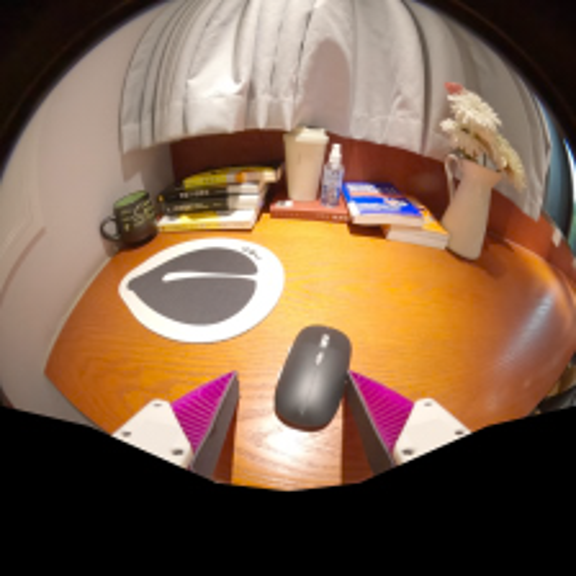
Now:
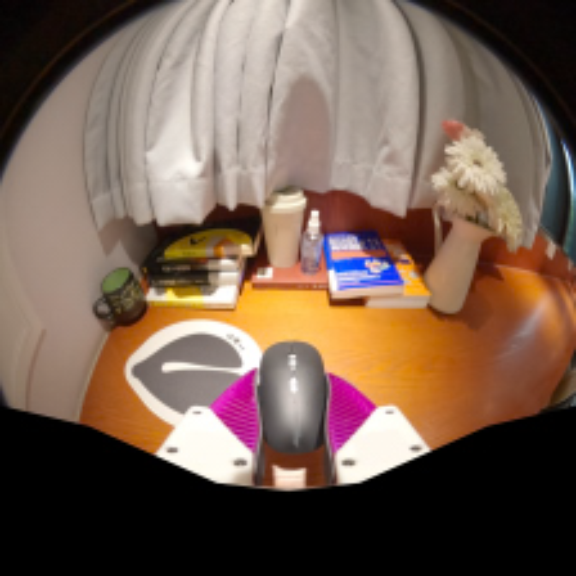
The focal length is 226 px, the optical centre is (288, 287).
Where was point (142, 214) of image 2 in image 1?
[175, 127]
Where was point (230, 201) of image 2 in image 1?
[260, 122]
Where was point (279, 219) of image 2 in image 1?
[302, 148]
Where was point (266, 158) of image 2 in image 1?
[295, 91]
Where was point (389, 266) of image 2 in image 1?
[407, 204]
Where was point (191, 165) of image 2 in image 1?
[230, 86]
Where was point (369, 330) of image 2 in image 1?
[391, 256]
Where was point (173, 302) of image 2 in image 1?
[186, 224]
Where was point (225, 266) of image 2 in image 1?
[245, 189]
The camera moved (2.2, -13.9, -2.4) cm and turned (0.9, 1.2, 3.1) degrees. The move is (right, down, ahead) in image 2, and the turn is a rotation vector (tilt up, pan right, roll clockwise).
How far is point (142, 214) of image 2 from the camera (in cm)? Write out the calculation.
In image 1: (175, 127)
Lens distortion: too large to triangulate
Depth by eye ≈ 29.7 cm
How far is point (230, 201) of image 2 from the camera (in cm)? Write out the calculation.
In image 1: (260, 122)
Lens distortion: too large to triangulate
Depth by eye ≈ 33.2 cm
